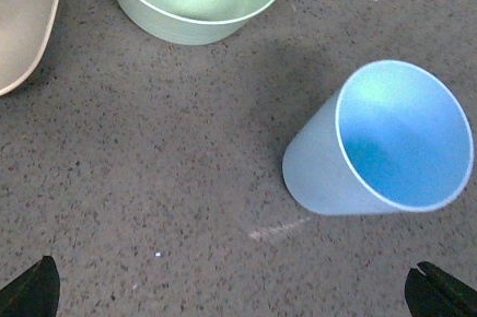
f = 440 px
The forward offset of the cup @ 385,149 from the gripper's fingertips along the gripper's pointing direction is 6.3 inches.
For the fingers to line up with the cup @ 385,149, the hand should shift 4.3 inches to the right.
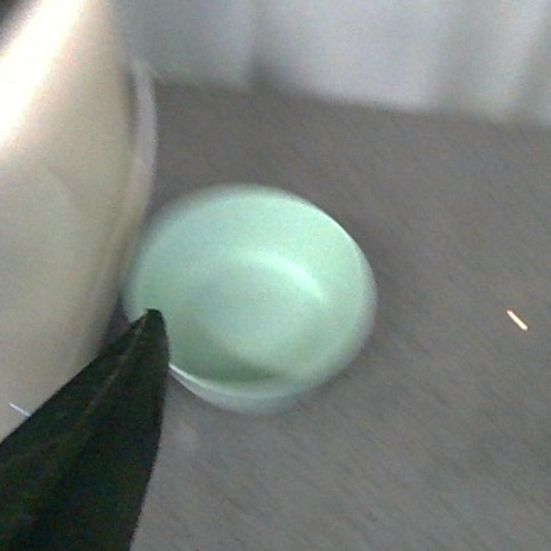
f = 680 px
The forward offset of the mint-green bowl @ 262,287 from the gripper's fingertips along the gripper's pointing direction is 9.1 inches.
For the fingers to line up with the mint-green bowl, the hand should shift 1.4 inches to the left.
